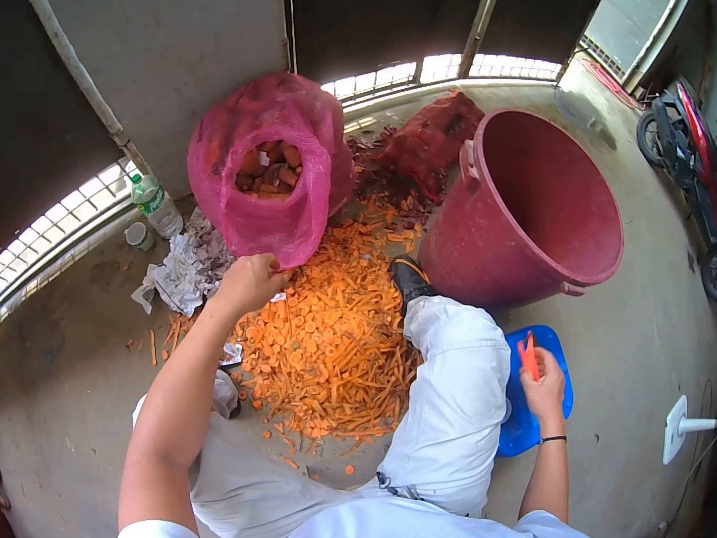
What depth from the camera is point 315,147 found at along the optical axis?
60.8 centimetres

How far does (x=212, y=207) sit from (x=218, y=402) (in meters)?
0.450

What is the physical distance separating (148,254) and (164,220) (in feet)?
0.456

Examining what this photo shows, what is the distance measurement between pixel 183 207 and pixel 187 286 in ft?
1.197

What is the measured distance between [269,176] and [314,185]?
165 millimetres

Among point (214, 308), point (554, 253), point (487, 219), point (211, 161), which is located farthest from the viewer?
point (554, 253)

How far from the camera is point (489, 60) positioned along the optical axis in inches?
53.32

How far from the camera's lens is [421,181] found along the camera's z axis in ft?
3.394

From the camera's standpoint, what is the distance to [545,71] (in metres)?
1.583

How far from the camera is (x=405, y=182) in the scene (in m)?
1.094

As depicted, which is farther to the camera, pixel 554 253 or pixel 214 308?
pixel 554 253

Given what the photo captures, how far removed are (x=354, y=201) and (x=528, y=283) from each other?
2.195 ft

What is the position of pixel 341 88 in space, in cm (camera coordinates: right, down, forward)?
(-5.5, -72.4, 107.0)

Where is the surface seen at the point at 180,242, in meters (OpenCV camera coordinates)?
(-0.530, -0.079, 0.796)

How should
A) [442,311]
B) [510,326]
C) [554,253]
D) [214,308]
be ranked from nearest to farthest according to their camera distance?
[214,308] → [442,311] → [554,253] → [510,326]

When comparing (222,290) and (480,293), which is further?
(480,293)

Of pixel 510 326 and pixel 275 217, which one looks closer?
pixel 275 217

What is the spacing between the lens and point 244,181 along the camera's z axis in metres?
0.690

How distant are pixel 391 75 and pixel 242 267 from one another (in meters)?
1.149

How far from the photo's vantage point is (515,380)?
0.532m

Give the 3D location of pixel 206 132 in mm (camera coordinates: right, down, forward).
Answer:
(-368, -341, 628)

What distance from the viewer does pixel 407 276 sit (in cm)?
89.6

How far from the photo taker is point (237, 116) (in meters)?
0.655
